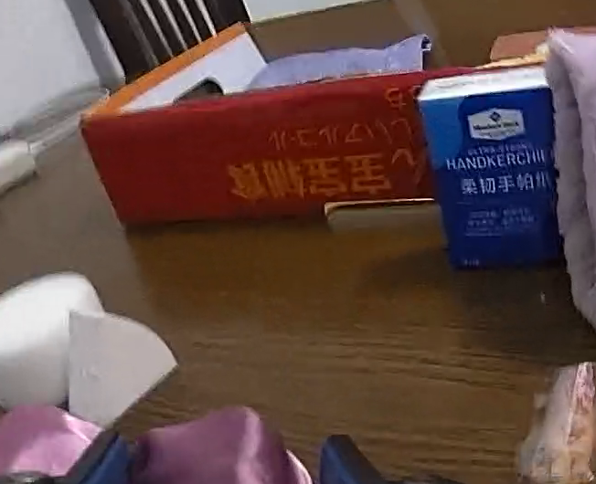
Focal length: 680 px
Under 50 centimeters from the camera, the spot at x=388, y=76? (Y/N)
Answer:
Y
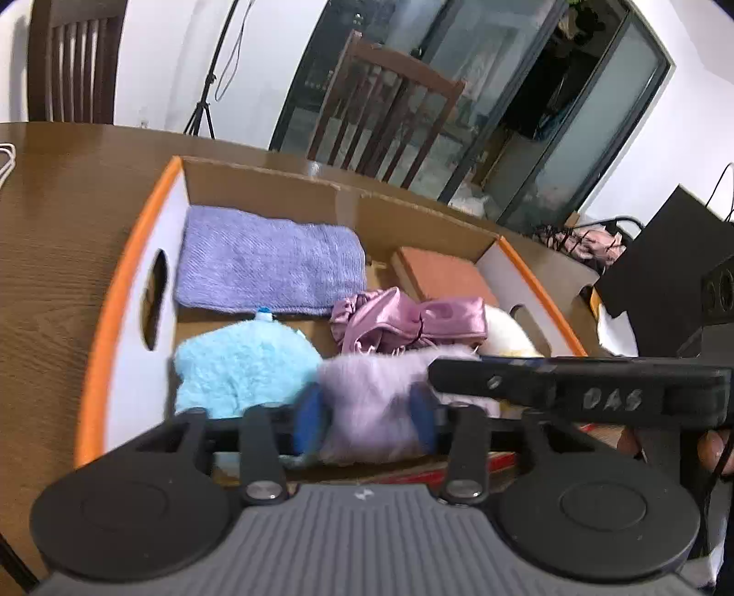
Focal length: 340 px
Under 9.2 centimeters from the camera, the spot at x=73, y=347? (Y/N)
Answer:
N
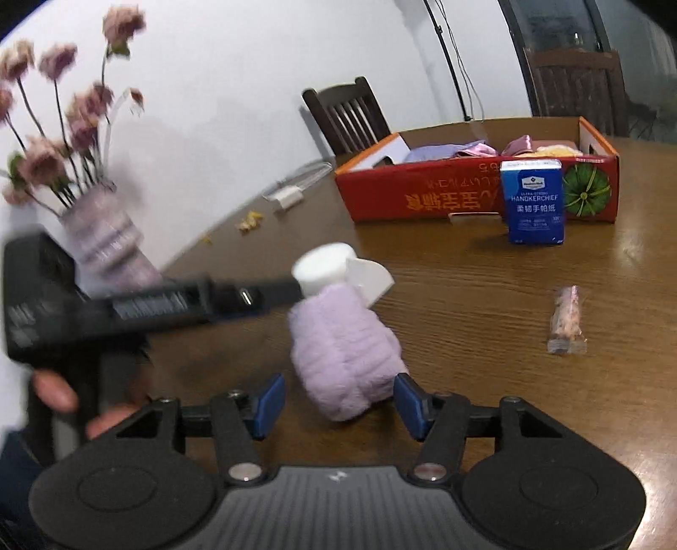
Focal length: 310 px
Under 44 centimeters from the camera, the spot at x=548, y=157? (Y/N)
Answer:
Y
